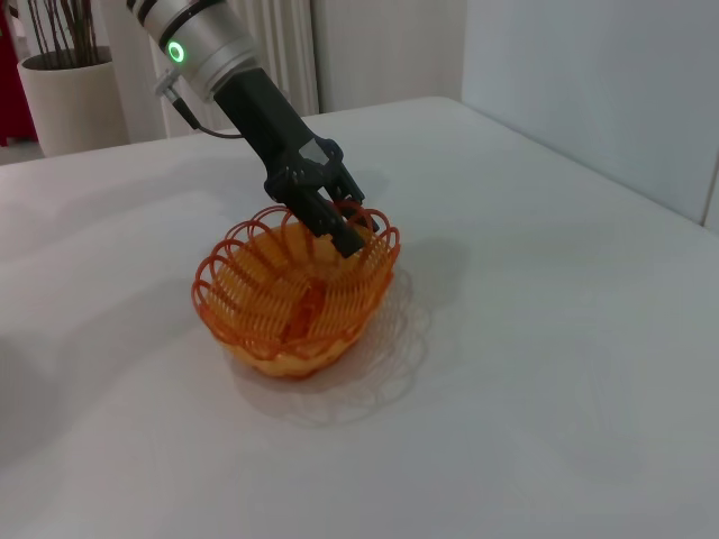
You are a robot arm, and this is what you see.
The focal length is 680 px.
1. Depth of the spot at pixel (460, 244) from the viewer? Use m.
0.547 m.
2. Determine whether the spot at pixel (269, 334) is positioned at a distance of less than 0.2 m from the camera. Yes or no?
No.
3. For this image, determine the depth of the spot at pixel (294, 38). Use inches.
68.4 in.
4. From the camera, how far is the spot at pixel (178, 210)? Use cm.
62.5 cm.
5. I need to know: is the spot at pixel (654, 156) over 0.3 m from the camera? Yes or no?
Yes.
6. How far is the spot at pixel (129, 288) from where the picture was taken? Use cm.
50.7 cm.
